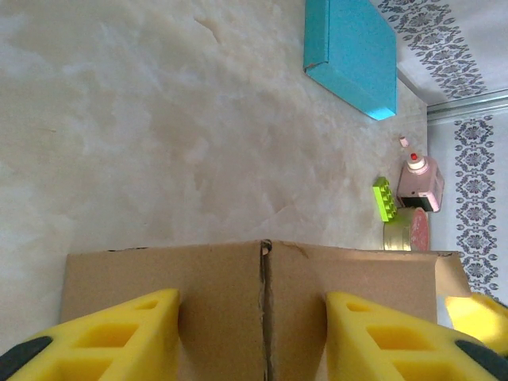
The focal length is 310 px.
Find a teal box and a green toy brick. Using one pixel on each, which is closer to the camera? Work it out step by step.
Teal box: pixel (350, 55), depth ≈ 36.9 cm
Green toy brick: pixel (385, 200), depth ≈ 47.2 cm
Depths: 36.9 < 47.2
Closer to the camera: teal box
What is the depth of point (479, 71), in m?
0.573
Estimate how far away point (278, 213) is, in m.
0.312
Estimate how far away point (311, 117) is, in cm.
36.0
